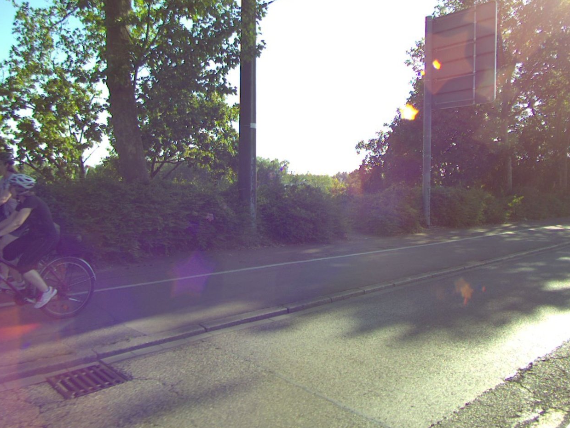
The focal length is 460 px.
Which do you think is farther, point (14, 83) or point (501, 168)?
point (501, 168)

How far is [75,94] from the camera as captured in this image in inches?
671

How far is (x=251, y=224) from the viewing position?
1120 centimetres

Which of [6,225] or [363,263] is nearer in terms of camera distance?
[6,225]

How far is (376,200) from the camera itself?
55.1ft

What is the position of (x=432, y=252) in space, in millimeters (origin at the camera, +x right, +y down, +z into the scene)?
(3396, 854, 11076)

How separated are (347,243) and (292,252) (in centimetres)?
250

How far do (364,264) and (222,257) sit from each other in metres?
2.72

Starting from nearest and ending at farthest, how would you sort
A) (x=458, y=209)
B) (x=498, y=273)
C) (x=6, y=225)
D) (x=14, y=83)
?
(x=6, y=225)
(x=498, y=273)
(x=14, y=83)
(x=458, y=209)

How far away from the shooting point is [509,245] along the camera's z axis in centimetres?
1280

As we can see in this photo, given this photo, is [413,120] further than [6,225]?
Yes

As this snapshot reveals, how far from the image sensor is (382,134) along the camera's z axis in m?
28.1

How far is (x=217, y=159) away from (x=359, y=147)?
14.0 m

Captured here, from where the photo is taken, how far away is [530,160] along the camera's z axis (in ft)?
105

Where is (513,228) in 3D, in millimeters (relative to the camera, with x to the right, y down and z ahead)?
(8359, 495, 17835)

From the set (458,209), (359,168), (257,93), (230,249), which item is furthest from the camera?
(359,168)

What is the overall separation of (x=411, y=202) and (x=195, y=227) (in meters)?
9.64

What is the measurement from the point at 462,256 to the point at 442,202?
29.6 feet

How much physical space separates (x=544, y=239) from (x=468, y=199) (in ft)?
17.2

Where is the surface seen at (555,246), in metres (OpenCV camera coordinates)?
(7.48, 0.84, 13.65)

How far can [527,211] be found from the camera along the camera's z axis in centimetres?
2543

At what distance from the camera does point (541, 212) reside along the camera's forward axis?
26.6m

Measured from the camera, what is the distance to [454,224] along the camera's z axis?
61.6ft
